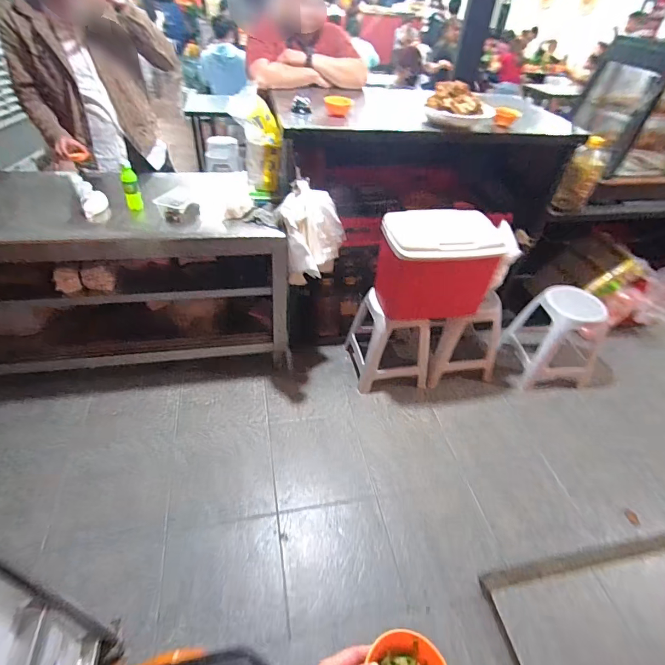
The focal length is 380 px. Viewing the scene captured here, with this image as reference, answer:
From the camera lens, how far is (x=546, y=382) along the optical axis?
2.127m

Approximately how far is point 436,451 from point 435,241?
3.115ft

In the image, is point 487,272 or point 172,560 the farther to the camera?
point 487,272

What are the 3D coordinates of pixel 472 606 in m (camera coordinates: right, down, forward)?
(0.490, 0.959, 1.340)

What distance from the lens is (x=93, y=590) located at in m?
1.321

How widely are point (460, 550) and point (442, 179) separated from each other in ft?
5.963

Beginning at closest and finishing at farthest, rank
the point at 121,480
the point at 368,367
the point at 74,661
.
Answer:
the point at 74,661 → the point at 121,480 → the point at 368,367

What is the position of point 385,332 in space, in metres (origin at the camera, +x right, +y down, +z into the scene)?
(0.247, 0.001, 1.768)

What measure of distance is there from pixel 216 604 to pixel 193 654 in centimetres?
66.6

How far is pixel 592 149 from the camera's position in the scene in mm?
1775

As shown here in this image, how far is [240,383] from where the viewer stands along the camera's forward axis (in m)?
1.984

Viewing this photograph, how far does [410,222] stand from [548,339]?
1.012m

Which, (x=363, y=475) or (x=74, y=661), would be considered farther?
(x=363, y=475)

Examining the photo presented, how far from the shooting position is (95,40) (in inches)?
57.79

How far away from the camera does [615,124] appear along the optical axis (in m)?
1.782

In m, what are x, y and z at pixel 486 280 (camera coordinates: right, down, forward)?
(0.708, -0.241, 1.762)

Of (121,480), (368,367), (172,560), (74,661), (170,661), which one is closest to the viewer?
(170,661)

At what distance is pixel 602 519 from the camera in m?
1.608

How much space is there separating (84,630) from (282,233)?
135.9 cm

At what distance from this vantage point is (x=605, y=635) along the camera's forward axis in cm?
128.3

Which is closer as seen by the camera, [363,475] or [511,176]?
[363,475]

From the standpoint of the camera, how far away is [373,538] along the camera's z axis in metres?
1.493

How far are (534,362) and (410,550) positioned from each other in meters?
1.196
